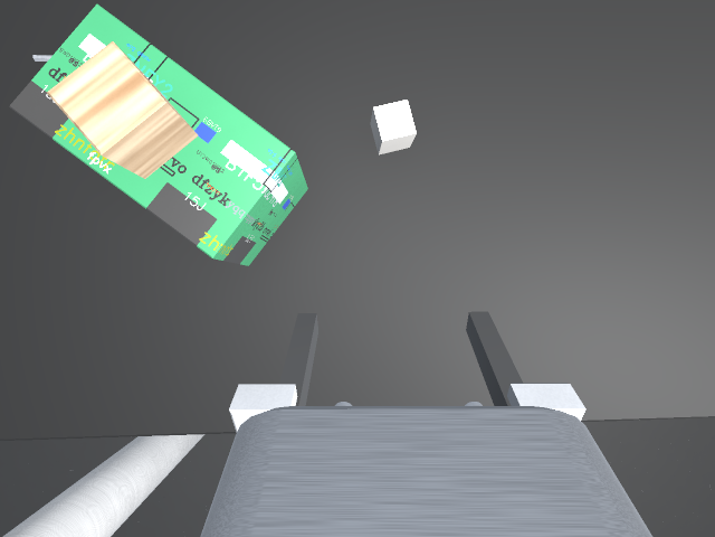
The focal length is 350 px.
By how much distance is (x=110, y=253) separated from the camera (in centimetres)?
26.8

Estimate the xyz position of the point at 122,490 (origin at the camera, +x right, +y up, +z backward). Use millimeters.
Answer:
(-338, -318, -503)

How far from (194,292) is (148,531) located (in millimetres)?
1135

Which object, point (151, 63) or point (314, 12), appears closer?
point (151, 63)

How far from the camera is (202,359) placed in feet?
0.877

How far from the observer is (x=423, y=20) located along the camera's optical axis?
0.288m

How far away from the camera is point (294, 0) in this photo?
28.4 cm

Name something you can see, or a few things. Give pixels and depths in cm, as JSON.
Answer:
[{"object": "block", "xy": [392, 126], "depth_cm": 25.6}, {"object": "box", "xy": [206, 177], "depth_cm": 19.7}]

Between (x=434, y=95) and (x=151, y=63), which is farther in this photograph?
(x=434, y=95)

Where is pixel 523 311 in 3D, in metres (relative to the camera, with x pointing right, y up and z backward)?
(0.133, -0.034, -0.280)

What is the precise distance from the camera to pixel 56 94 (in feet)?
0.518

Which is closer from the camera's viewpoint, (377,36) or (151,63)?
(151,63)

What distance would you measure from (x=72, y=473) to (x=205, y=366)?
3.706ft

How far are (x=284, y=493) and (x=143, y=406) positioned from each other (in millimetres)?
251

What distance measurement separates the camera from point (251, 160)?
198 millimetres

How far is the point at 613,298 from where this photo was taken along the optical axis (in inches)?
11.17

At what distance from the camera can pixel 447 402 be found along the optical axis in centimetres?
27.4

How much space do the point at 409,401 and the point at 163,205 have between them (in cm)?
21.7
